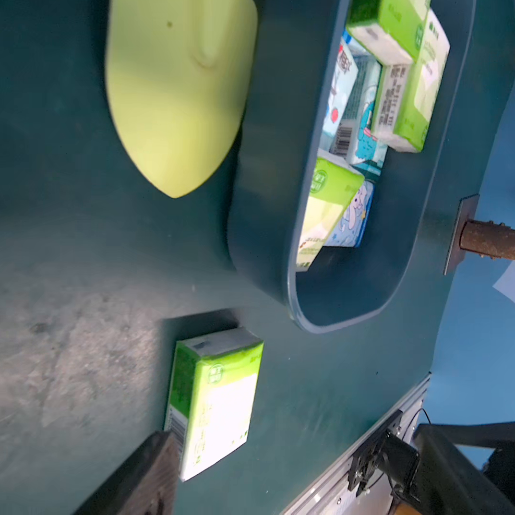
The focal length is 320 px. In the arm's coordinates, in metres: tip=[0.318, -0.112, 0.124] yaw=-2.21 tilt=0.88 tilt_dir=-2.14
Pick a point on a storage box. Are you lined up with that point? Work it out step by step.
Storage box: pixel (273, 113)
Where the gripper would land if lowered straight down: (127, 293)
Offset right in the picture ≈ 0.073 m
Offset up in the picture ≈ 0.076 m
Picture right, in the arm's axes = (cos(yaw), sin(yaw)) = (cos(-2.21), sin(-2.21)) = (-0.597, -0.803)
Picture up, in the arm's axes = (-sin(yaw), cos(yaw)) = (0.803, -0.597)
Move = offset right * picture right + offset up * picture up = 0.073 * (-0.597, -0.803) + 0.076 * (0.803, -0.597) = (0.017, -0.104) m
Goal = tip + move = (0.318, -0.112) + (0.017, -0.104) = (0.335, -0.216) m
Distance to move = sqrt(0.017^2 + (-0.104)^2) = 0.105 m
Lined up (within 0.02 m)? 0.105 >= 0.02, so no
